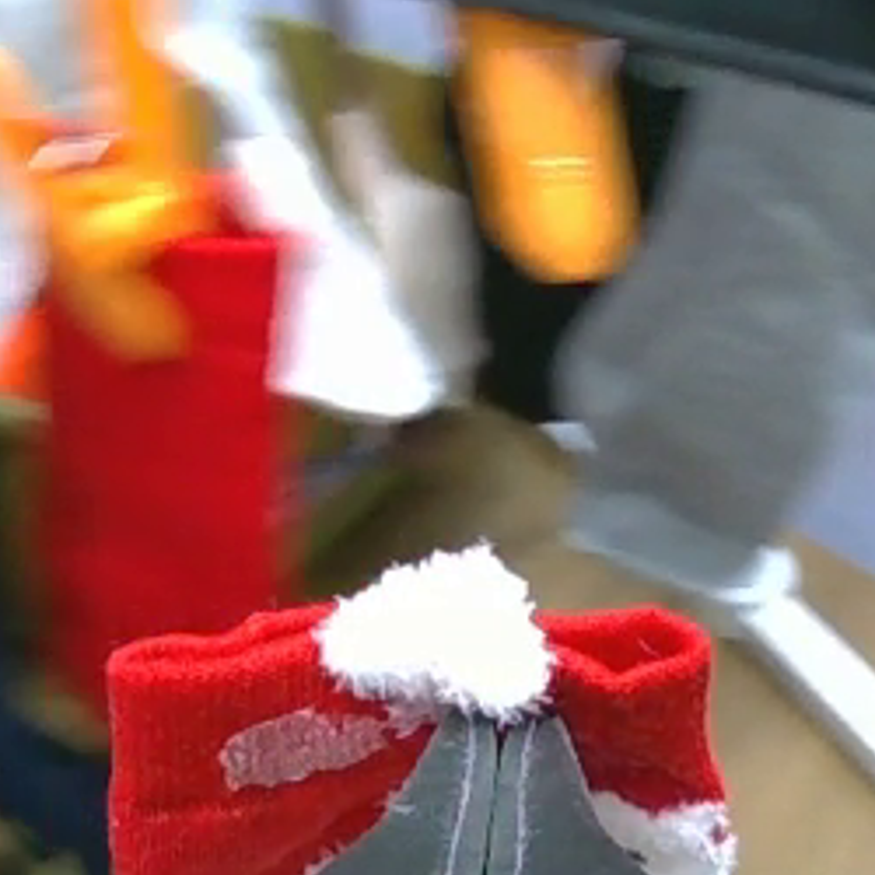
the orange clip located at column 544, row 131 grip opening = 2.3 centimetres.
the orange clip located at column 544, row 131 size along longest axis = 3.9 centimetres.
3D dist the orange clip located at column 544, row 131 to the argyle sock located at column 264, row 736 = 10.8 centimetres.
